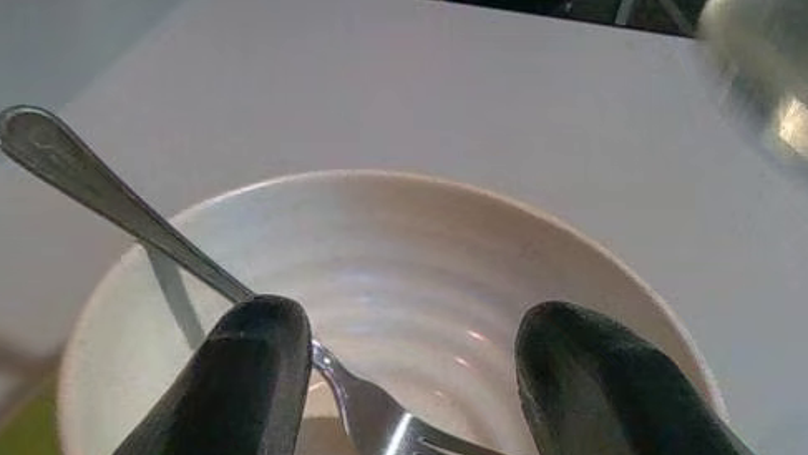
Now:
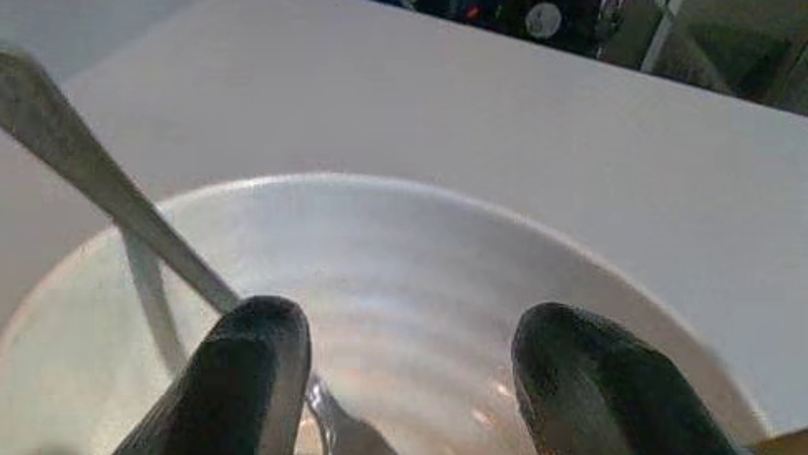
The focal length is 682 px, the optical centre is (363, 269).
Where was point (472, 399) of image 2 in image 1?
[460, 349]
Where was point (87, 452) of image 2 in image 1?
hidden
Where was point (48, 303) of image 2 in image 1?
[98, 310]
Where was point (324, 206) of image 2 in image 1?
[315, 199]
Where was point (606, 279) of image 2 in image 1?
[564, 234]
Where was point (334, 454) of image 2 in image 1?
[346, 407]
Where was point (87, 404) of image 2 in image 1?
[139, 388]
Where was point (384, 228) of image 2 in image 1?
[369, 212]
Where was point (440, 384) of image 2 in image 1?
[433, 340]
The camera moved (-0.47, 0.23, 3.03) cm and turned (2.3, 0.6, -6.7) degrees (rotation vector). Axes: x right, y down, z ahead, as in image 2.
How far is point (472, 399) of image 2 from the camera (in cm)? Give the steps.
Match in image 1: (460, 349)
Lens distortion: small
Without the rotation = (460, 349) rotated by (-2.3, -0.6, 6.7) degrees = (442, 387)
Disparity in x = 442 - 472 = -30 px
Pixels from centre = 442 - 363 = 79 px
Depth = (focal length * move right - pixels from centre * move ahead) / disparity = (682 * (-0.47) - 79 * 3.03) / (-30) = (-320.54 - 239.37) / (-30) = -559.91 / (-30) = 18.7 cm
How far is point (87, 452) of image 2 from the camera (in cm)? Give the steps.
Match in image 1: hidden, so can't triangulate
Depth by eye: about 14.3 cm
